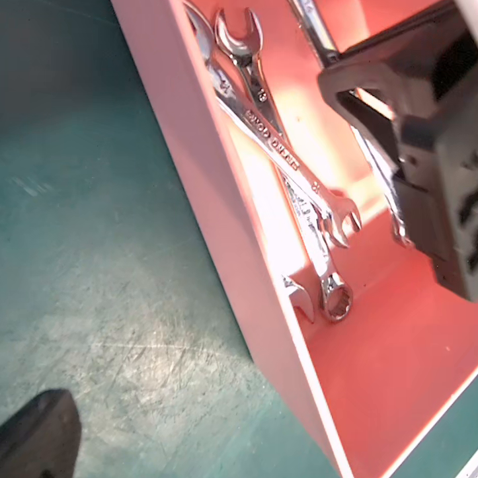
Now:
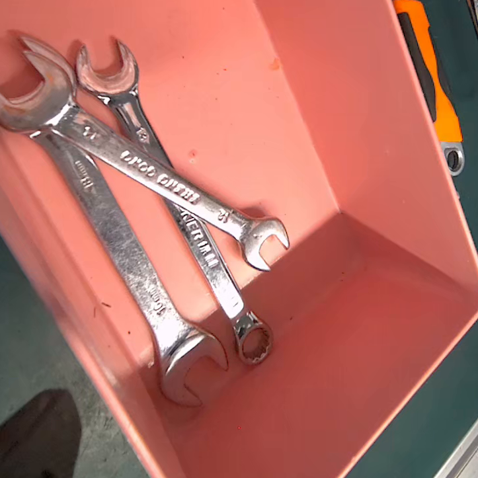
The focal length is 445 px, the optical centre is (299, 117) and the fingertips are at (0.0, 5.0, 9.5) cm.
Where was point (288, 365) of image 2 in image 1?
[367, 325]
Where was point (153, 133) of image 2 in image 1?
[270, 97]
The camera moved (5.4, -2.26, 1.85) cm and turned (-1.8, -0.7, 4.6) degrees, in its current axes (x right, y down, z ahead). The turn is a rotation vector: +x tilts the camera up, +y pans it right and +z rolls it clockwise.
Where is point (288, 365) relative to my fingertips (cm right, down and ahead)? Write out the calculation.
Match in image 1: (367, 325)
Lens distortion: small
With the camera's turn undone = (367, 325) rotated by (1.8, 0.7, -4.6) degrees = (387, 302)
Shift in x = 387 − 288 = 99 px
Pixels from centre = 387 − 299 = 88 px
Depth = (focal length × move right − pixels from centre × move ahead) ÷ shift = (445 × 5.4 − 88 × 1.85) ÷ 99 = (2403 − 162.8) ÷ 99 = 2240.2 ÷ 99 = 22.6 cm
Right of the camera ≈ -0.6 cm
Down from the camera ≈ 11.8 cm
Offset = (right, down, depth) − fingertips = (-0.6, 11.8, 22.6) − (0.0, 5.0, 9.5) = (-0.6, 6.8, 13.1) cm
Between the fingers? no
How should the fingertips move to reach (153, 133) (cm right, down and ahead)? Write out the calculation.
Match in image 1: (270, 97)
Lens distortion: small
With the camera's turn undone = (270, 97) rotated by (1.8, 0.7, -4.6) degrees = (273, 85)
Shift in x = 273 − 153 = 120 px
Pixels from centre = 273 − 299 = -26 px
Depth = (focal length × move right − pixels from centre × move ahead) ÷ shift = (445 × 5.4 − (-26) × 1.85) ÷ 120 = (2403 − (-48.1)) ÷ 120 = 2451.1 ÷ 120 = 20.4 cm
Right of the camera = (x − centre x) × depth ÷ focal length = (153 − 299) × 20.4 ÷ 445 = -6.7 cm
Down from the camera = (y − centre y) × depth ÷ focal length = (133 − 117) × 20.4 ÷ 445 = 0.7 cm
Offset = (right, down, depth) − fingertips = (-6.7, 0.7, 20.4) − (0.0, 5.0, 9.5) = (-6.7, -4.3, 10.9) cm
Between the fingers? no
